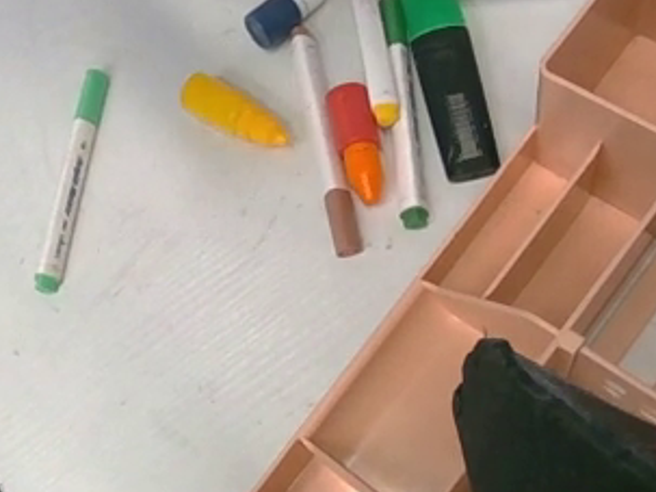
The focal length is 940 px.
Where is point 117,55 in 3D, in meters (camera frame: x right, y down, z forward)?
(-0.115, -0.103, 0.497)

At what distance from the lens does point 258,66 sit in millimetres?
481

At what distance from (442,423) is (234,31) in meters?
0.23

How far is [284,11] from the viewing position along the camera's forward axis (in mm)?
468

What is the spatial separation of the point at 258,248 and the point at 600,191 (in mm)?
152

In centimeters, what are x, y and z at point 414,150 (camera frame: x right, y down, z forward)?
(3.7, -4.4, 44.0)

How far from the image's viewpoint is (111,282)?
1.481ft

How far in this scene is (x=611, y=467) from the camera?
0.10 m

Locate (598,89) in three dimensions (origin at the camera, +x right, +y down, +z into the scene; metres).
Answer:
(0.117, -0.069, 0.438)

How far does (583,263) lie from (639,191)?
0.133 ft

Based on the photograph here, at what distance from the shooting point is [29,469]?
425 mm

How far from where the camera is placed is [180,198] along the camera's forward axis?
1.515ft

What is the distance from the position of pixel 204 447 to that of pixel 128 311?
0.253ft

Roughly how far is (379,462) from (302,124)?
17.0 centimetres

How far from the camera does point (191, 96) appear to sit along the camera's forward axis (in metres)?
0.46

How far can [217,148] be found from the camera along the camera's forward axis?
1.535ft

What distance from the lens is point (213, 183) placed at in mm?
461
